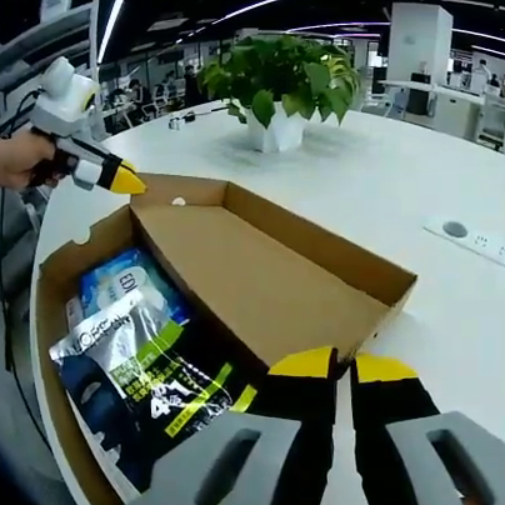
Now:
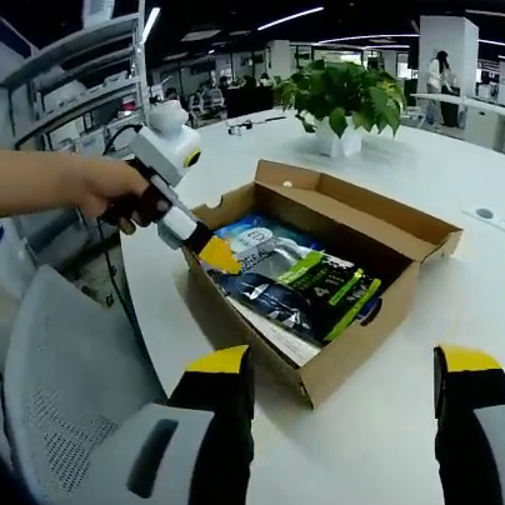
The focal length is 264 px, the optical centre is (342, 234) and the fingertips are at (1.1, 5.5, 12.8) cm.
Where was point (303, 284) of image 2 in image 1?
[141, 390]
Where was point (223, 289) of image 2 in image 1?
[63, 379]
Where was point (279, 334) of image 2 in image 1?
[109, 464]
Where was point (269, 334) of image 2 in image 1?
[100, 459]
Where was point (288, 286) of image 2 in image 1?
[120, 392]
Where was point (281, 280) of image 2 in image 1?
[117, 378]
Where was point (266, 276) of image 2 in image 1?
[103, 368]
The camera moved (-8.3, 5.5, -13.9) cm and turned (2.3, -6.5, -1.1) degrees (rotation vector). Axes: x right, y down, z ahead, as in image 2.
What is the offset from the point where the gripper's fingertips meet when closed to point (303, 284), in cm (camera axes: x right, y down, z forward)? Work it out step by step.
Same point in image 1: (141, 390)
Lens distortion: too large to triangulate
Depth ≈ 26.3 cm
Right of the camera = (x - centre x) × depth / focal length = (303 - 342) × 26.3 / 264 = -3.9 cm
Down from the camera = (y - centre y) × depth / focal length = (284 - 234) × 26.3 / 264 = 5.0 cm
Offset = (right, down, depth) - fingertips = (-3.9, 5.0, 26.3) - (1.1, 5.5, 12.8) = (-5.0, -0.5, 13.5) cm
Between the fingers? no
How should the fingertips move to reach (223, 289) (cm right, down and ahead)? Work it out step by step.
Same point in image 1: (63, 379)
Lens distortion: too large to triangulate
Depth ≈ 24.3 cm
Right of the camera ≈ -12.0 cm
Down from the camera ≈ 5.5 cm
Offset = (right, down, depth) - fingertips = (-12.0, 5.5, 24.3) - (1.1, 5.5, 12.8) = (-13.1, 0.0, 11.5) cm
Between the fingers? no
